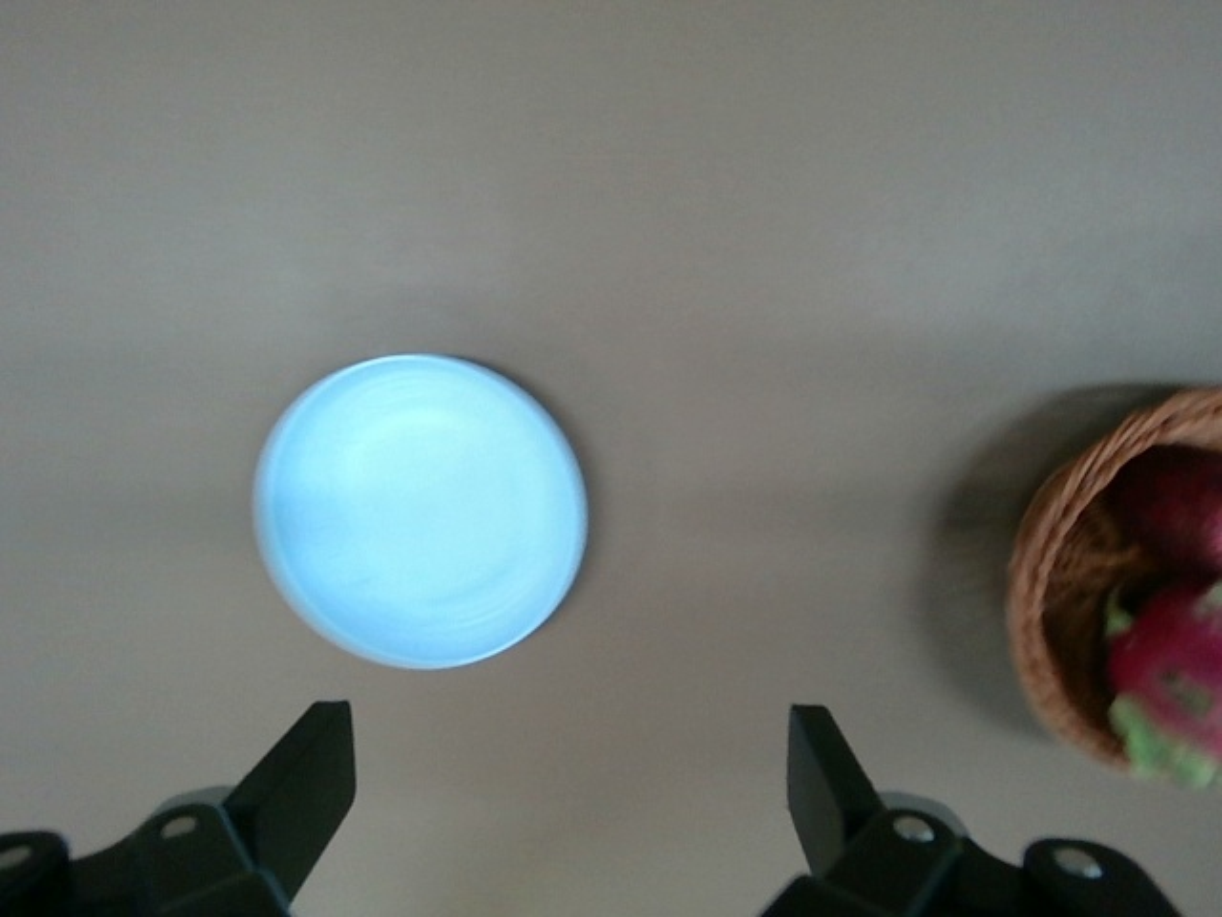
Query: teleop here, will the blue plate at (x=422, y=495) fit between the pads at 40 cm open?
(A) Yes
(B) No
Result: A
